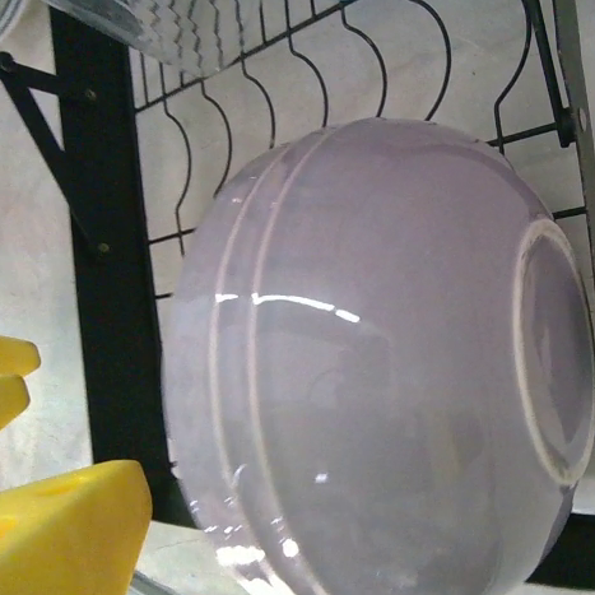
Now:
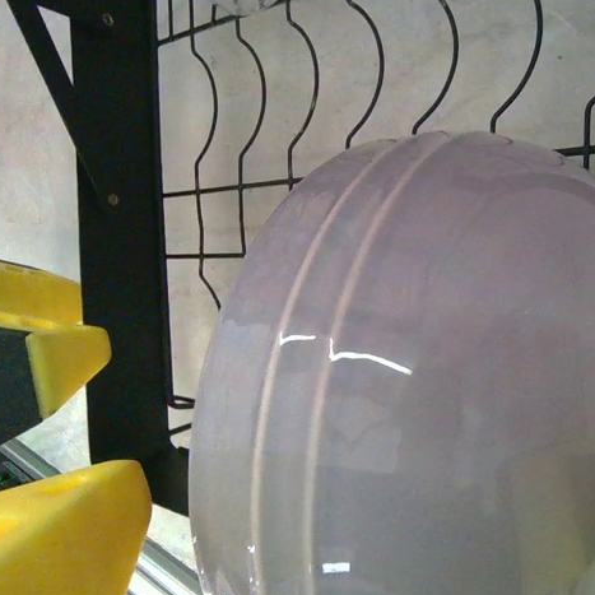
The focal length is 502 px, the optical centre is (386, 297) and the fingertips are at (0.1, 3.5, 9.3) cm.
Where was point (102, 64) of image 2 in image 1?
[88, 131]
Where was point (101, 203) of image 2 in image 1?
[92, 251]
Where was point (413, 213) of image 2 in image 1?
[318, 180]
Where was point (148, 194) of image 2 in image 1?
[134, 240]
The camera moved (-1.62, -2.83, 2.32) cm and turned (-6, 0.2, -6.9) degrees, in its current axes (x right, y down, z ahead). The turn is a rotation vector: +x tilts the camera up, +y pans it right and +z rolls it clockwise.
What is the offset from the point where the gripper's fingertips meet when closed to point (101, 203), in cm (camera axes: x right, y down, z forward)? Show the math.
Same point in image 1: (92, 251)
Lens distortion: small
With the camera's turn undone = (92, 251) rotated by (6, -0.2, 6.9) degrees = (95, 161)
Parallax in y = 161 − 203 = -42 px
Pixels from centre = 161 − 297 = -136 px
Depth = (focal length × move down − pixels from centre × move ahead) / parallax = (502 × (-2.83) − (-136) × 2.32) / (-42) = (-1420.66 − (-315.52)) / (-42) = -1105.14 / (-42) = 26.3 cm
Right of the camera ≈ -15.1 cm
Down from the camera ≈ -5.0 cm
From the fingertips = (right, down, depth) − fingertips = (-15.1, -5.0, 26.3) − (0.1, 3.5, 9.3) = (-15.2, -8.5, 17.0) cm
Between the fingers? no
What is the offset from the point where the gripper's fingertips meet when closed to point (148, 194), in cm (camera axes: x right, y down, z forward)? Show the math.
Same point in image 1: (134, 240)
Lens distortion: small
With the camera's turn undone = (134, 240) rotated by (6, -0.2, 6.9) degrees = (139, 155)
Parallax in y = 155 − 194 = -39 px
Pixels from centre = 155 − 297 = -142 px
Depth = (focal length × move down − pixels from centre × move ahead) / parallax = (502 × (-2.83) − (-142) × 2.32) / (-39) = (-1420.66 − (-329.44)) / (-39) = -1091.22 / (-39) = 28.0 cm
Right of the camera = (x − centre x) × depth / focal length = (148 − 386) × 28.0 / 502 = -13.3 cm
Down from the camera = (y − centre y) × depth / focal length = (194 − 297) × 28.0 / 502 = -5.7 cm
From the fingertips = (right, down, depth) − fingertips = (-13.3, -5.7, 28.0) − (0.1, 3.5, 9.3) = (-13.4, -9.2, 18.7) cm
Between the fingers? no
